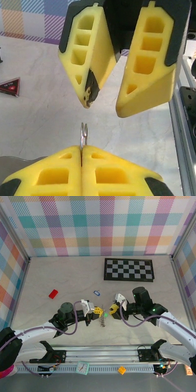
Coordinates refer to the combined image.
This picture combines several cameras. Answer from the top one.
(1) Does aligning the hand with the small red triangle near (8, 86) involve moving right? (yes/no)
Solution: No.
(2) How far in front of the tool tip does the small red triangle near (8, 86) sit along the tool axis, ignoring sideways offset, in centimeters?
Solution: 32.2
